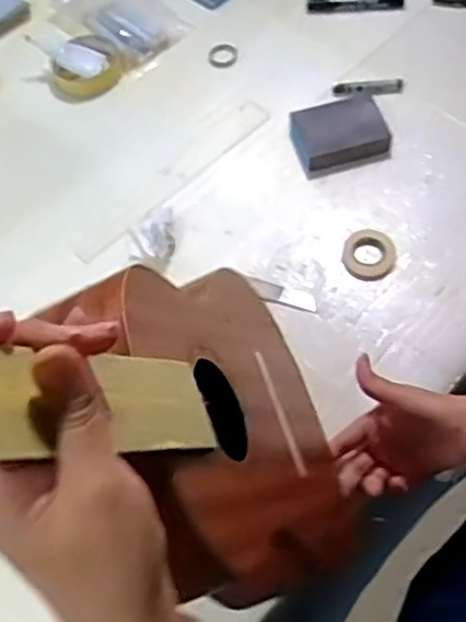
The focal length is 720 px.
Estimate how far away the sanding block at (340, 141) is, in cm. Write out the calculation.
Edges: (293, 148), (386, 122)
Actual size ≈ 10.6 cm
Size in the image = √((386 - 293)² + (148 - 122)²) = 97 px
Depth = focal length · actual size / size in the image = 720 · 10.6 / 97 = 78.7 cm
